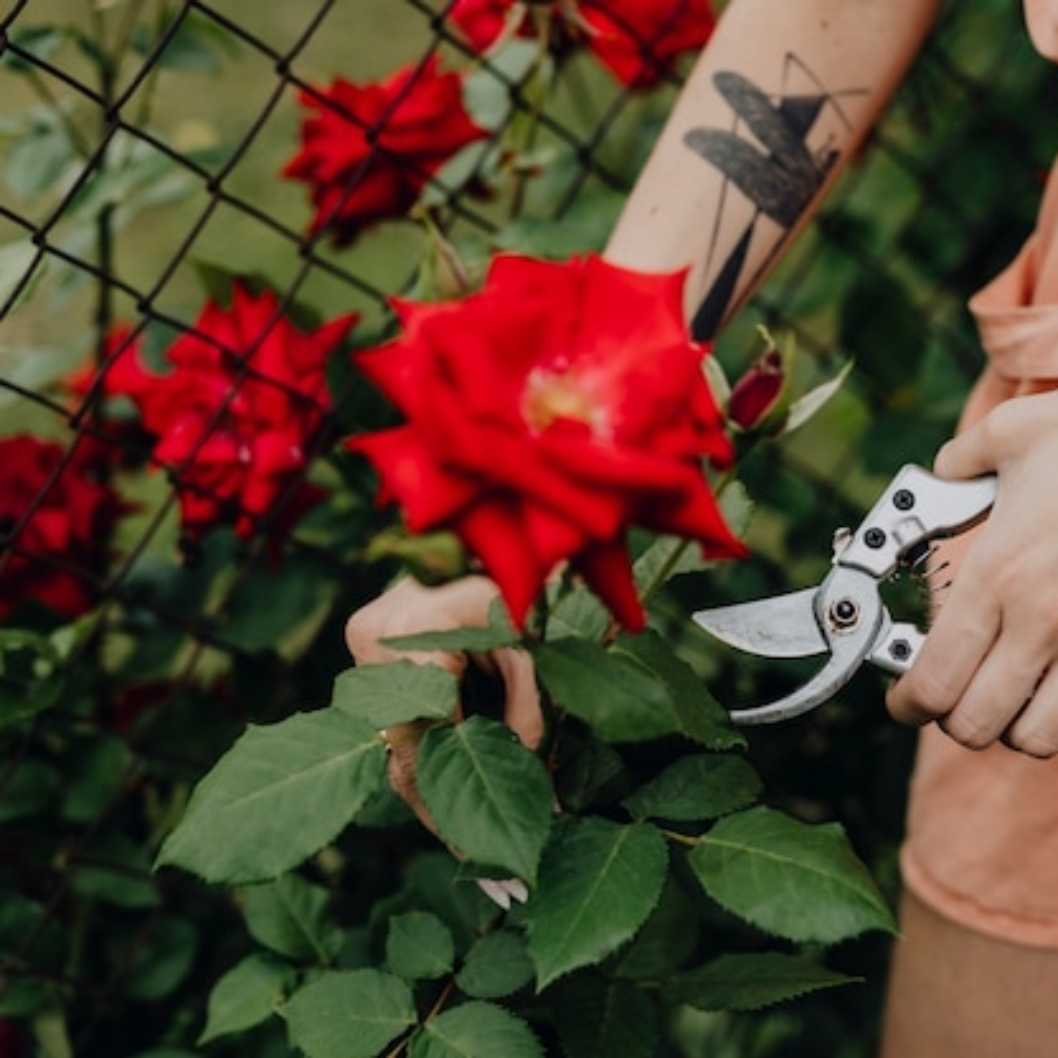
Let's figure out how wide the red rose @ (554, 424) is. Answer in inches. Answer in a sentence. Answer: To fit around the red rose @ (554, 424), the fingers should spread 5 in.
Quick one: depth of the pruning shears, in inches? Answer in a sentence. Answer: By my estimate, the pruning shears are 34 in from the camera.
